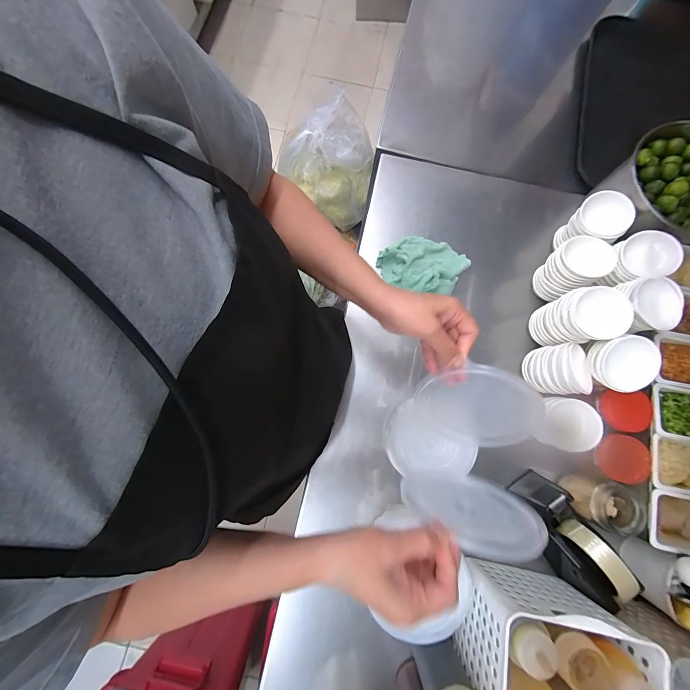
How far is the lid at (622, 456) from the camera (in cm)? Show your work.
Edges: (594, 459), (651, 459)
True span ≈ 8.0 cm
Span in pixels = 651 - 594 = 57 px
Focal length ≈ 290 px
Depth = focal length * true span / span in pixels = 290 * 8.0 / 57 = 40.7 cm
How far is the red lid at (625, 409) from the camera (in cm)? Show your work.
Edges: (598, 411), (652, 411)
True span ≈ 7.6 cm
Span in pixels = 652 - 598 = 54 px
Depth = focal length * true span / span in pixels = 290 * 7.6 / 54 = 40.8 cm
